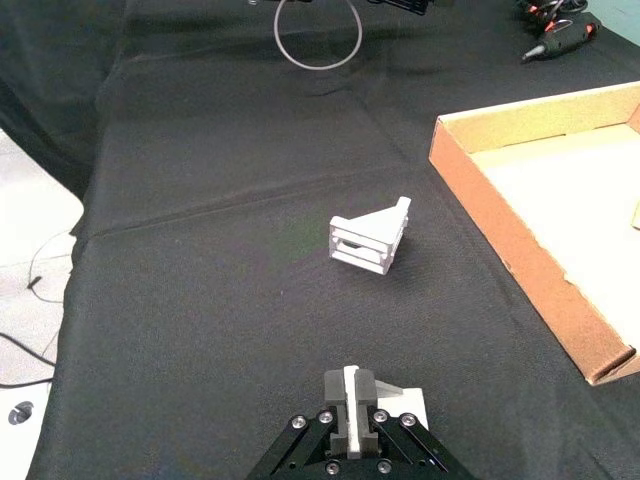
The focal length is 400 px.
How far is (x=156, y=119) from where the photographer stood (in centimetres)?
36.6

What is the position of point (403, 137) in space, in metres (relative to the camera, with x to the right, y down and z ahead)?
(0.074, -0.091, 0.346)

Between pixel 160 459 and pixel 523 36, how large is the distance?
21.97 inches

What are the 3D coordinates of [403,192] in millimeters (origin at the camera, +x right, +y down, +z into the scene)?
(64, -37, 301)

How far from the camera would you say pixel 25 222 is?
4.026 ft

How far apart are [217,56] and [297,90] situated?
0.119m

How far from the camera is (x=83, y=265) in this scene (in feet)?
0.859

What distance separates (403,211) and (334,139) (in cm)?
13.2

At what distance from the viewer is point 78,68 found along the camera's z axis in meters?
0.844

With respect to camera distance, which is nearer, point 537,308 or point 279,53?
point 537,308

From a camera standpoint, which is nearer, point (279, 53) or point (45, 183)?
point (279, 53)

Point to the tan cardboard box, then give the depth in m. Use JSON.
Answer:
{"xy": [520, 259], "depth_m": 0.237}

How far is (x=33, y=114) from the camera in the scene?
888 mm

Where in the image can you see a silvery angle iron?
(404, 402)

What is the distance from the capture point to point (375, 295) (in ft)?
0.799

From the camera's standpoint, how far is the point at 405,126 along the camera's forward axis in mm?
358

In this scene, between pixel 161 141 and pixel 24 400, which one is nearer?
pixel 161 141

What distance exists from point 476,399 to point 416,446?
0.097m

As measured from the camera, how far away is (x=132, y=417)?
0.199 m
